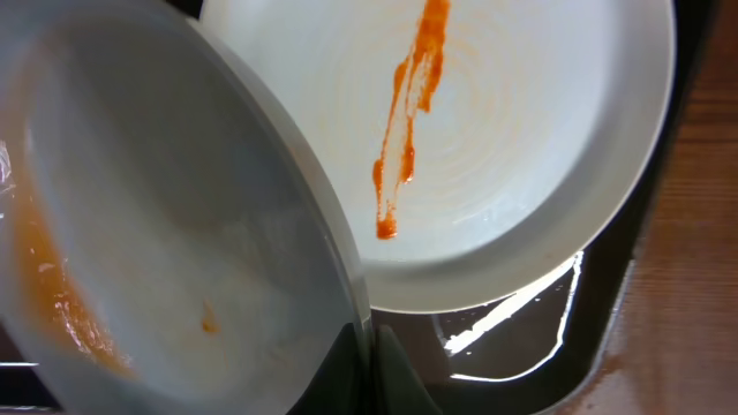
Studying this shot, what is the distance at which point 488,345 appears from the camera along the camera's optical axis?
0.684 feet

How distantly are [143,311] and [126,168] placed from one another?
0.174 ft

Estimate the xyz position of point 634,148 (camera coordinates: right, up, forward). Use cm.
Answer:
(12.3, 2.6, 16.9)

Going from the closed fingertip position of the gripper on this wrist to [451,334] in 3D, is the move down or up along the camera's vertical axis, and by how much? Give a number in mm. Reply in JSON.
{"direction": "down", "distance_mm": 36}

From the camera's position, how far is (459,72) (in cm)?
16.4

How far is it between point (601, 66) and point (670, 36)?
0.101 feet

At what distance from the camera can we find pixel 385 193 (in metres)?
0.179

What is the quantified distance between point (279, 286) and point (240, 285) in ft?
0.047

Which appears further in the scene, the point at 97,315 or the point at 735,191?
the point at 735,191

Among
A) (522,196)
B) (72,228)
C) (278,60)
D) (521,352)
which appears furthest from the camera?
(521,352)

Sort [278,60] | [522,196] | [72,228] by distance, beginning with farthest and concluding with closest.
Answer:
[522,196] → [278,60] → [72,228]

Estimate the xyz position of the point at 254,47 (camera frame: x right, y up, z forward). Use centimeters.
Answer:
(-4.7, 6.6, 15.6)

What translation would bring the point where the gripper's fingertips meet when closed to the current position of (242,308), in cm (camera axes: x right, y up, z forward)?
(-4.0, 0.2, 2.6)

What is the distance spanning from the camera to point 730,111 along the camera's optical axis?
0.584ft

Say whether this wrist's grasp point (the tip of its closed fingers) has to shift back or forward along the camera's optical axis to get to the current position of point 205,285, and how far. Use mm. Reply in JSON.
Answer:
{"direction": "forward", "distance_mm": 29}

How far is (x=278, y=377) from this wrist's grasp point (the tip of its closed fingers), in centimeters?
4.5

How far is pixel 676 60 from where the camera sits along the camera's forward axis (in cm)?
16.8

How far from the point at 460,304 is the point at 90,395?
0.543 feet

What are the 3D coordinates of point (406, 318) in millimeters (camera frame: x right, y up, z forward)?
(22, -60, 200)

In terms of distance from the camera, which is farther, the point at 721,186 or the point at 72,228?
the point at 721,186

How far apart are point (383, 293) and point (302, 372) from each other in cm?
7.7

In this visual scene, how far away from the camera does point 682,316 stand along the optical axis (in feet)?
0.694

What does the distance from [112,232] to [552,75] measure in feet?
0.607

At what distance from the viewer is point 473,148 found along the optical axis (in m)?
0.175

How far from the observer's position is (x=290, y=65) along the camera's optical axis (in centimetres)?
15.9

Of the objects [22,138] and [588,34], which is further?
[588,34]

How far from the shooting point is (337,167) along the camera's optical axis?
174 mm
